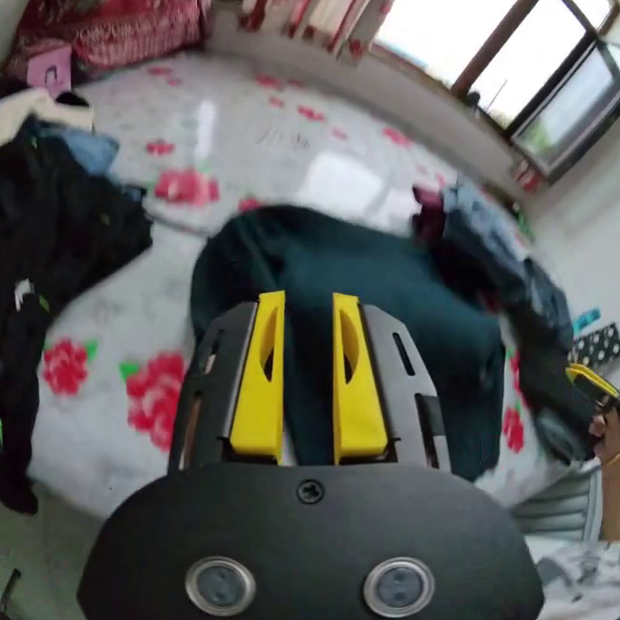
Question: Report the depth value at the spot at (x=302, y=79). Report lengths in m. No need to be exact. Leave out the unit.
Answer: 1.18

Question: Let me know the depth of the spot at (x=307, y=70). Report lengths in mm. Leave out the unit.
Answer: 1119

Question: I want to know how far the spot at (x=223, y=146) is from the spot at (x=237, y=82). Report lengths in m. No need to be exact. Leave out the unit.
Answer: 0.71

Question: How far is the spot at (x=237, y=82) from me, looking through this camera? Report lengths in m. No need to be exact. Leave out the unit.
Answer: 0.89

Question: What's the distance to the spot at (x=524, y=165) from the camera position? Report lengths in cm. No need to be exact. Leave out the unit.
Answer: 131

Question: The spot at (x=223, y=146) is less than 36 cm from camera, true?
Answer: no

